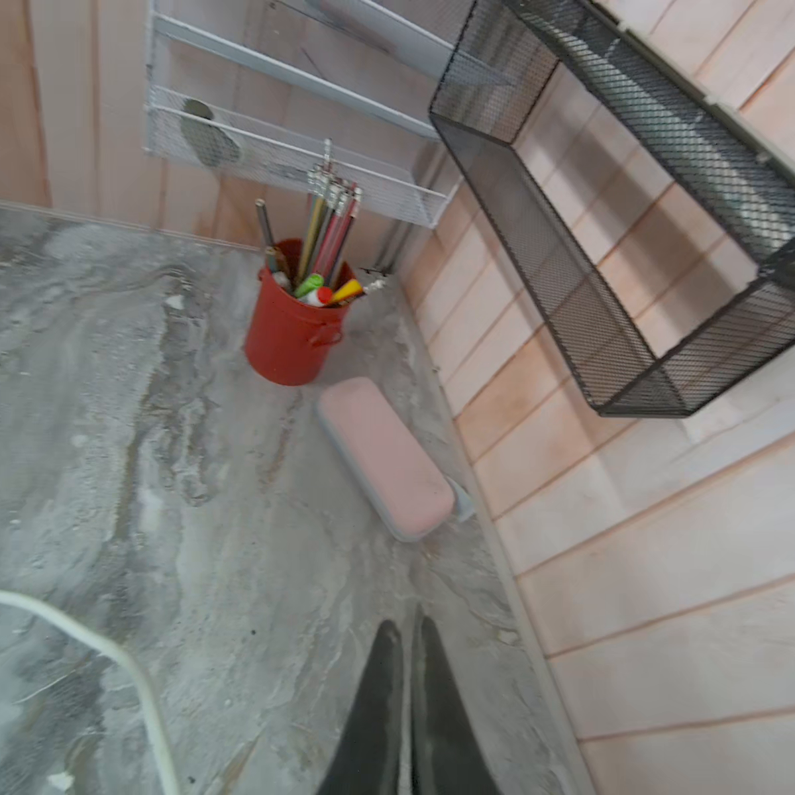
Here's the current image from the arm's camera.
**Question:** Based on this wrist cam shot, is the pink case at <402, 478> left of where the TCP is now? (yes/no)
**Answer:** Yes

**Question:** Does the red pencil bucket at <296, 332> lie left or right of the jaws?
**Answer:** That's left.

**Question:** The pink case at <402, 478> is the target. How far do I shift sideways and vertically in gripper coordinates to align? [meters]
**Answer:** To line the gripper up with the pink case at <402, 478> in its own frame, it should move 0.011 meters to the left and 0.180 meters down.

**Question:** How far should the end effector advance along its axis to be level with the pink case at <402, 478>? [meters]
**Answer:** 0.296 meters from the fingertips.

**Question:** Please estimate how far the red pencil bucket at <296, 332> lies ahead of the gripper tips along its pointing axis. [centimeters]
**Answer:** 35.0 centimeters or so.

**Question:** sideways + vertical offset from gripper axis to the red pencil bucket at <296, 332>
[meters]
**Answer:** Go 0.115 meters to the left and 0.058 meters down.

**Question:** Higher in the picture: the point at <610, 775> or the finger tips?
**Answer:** In the picture, the finger tips appear higher than the point at <610, 775>.

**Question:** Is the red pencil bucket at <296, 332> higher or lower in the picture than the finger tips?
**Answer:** The red pencil bucket at <296, 332> is higher in the picture.

